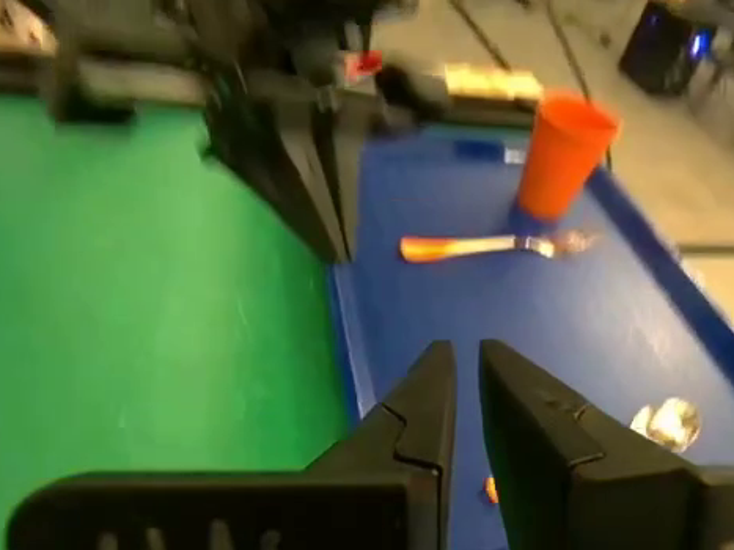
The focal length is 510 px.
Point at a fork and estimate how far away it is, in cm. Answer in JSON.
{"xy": [423, 250], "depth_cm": 45.5}
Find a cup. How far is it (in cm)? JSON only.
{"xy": [574, 134], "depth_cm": 46.1}
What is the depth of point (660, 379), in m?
0.403
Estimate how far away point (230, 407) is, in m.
0.322
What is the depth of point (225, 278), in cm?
39.9
